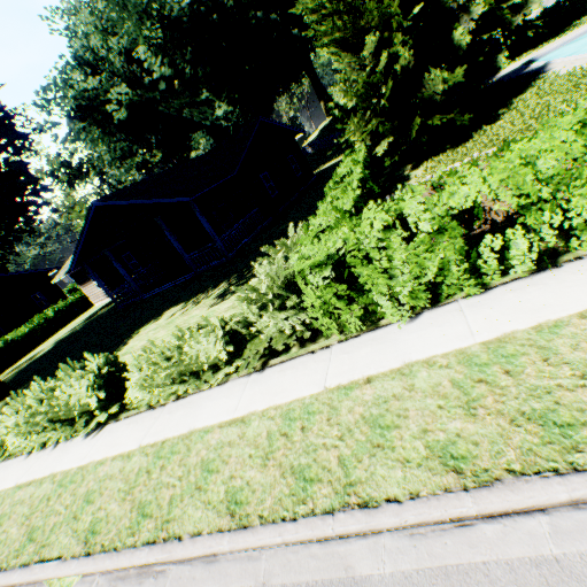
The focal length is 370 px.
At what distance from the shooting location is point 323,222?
7.69m

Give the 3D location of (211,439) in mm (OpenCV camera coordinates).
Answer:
(-1296, 2357, 5985)

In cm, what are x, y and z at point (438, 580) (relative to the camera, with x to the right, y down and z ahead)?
(115, 227, 282)

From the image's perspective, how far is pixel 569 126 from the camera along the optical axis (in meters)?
4.62

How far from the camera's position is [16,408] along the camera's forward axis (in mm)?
10028

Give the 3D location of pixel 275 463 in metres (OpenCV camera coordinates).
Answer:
(-0.22, 2.20, 4.74)

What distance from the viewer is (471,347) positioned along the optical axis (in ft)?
15.1

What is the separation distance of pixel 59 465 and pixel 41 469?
718 millimetres

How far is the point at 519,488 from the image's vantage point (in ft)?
9.62

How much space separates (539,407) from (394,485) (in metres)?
1.60

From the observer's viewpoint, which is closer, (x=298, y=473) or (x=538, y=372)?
(x=538, y=372)

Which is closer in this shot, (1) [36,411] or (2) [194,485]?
(2) [194,485]

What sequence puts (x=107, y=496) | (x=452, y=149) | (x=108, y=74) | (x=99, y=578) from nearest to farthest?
(x=99, y=578) < (x=107, y=496) < (x=452, y=149) < (x=108, y=74)

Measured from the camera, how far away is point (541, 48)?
2753 centimetres

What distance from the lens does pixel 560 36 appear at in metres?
28.2

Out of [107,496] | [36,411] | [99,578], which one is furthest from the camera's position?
[36,411]

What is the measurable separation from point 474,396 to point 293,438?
239cm

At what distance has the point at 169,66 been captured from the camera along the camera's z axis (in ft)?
102

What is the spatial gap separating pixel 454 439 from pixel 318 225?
5149mm

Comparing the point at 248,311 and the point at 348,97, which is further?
the point at 348,97

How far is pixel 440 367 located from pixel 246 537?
3.00 metres

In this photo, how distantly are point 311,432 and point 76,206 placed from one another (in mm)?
74731

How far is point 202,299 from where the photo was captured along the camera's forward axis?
1509 centimetres
